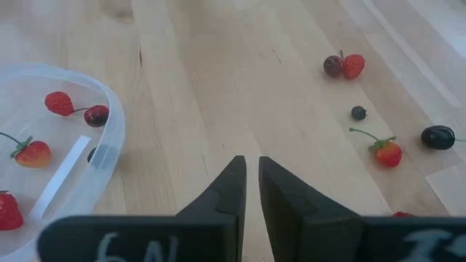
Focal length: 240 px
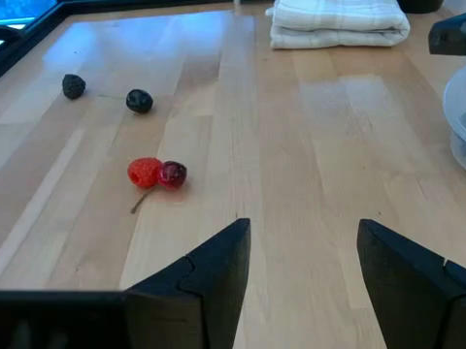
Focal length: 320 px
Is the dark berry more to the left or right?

Left

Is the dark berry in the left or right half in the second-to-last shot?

Right

